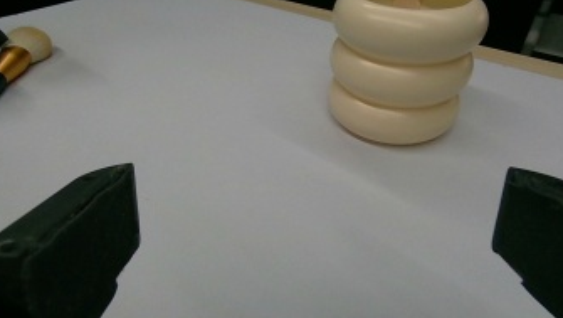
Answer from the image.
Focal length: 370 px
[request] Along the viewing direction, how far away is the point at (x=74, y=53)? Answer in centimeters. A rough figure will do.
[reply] 42 cm.
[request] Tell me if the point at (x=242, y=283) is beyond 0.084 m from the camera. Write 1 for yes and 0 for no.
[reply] 1
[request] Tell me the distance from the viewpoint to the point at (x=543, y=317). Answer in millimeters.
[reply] 174 mm.
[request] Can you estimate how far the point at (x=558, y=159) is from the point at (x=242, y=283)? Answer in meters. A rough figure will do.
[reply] 0.24 m.
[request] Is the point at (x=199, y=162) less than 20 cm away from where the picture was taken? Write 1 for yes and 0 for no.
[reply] 0
